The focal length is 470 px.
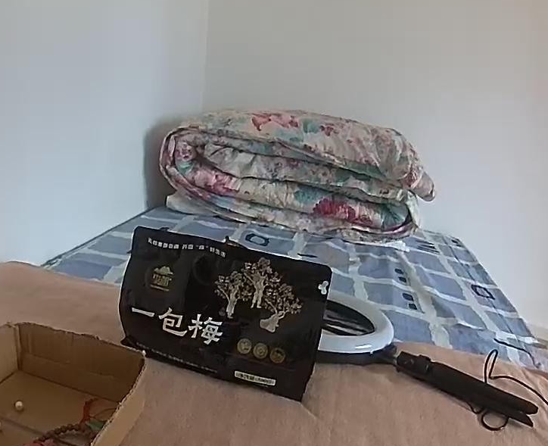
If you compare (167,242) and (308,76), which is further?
(308,76)

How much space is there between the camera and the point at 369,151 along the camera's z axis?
3.947ft

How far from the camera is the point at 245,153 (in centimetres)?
126.1

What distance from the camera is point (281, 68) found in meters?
1.658

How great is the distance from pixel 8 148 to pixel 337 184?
2.713 feet

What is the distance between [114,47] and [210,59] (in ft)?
2.355

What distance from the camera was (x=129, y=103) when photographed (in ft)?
3.665

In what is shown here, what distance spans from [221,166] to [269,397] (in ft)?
2.835

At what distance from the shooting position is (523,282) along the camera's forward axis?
169.7cm

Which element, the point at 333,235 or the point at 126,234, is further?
the point at 333,235

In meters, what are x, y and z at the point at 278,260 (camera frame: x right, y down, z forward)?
(0.005, 0.039, 0.501)

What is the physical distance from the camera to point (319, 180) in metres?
1.262

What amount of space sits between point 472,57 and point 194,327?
1542 mm

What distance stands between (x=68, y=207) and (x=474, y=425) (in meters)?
0.837

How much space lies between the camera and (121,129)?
3.624 feet

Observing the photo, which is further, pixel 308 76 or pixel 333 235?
pixel 308 76

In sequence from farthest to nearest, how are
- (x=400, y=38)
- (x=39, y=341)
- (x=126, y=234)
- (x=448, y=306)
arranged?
1. (x=400, y=38)
2. (x=126, y=234)
3. (x=448, y=306)
4. (x=39, y=341)

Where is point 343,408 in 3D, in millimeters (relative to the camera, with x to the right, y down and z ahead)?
(84, 202, 494)

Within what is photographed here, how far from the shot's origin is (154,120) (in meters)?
1.292

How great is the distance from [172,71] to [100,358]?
1.134 meters

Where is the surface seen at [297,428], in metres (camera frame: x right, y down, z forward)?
(0.029, 0.206, 0.443)

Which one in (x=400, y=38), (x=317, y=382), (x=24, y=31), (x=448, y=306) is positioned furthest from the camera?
(x=400, y=38)

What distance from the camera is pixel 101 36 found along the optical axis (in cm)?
92.8
